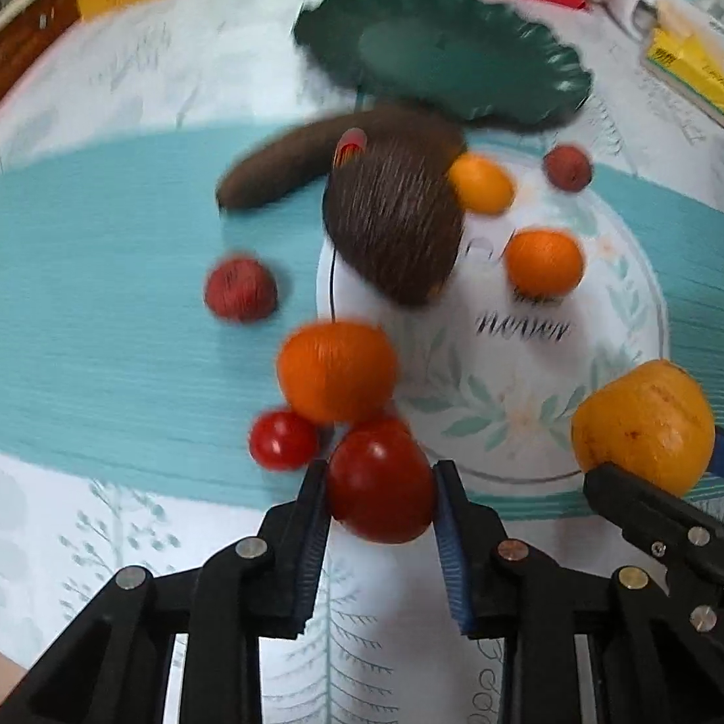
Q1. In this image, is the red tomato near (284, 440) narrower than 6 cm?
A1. Yep

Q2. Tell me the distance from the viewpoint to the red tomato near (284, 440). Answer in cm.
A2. 14.9 cm

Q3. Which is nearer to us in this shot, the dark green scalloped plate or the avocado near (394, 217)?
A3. The avocado

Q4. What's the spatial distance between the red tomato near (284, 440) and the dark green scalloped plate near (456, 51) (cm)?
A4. 32.2 cm

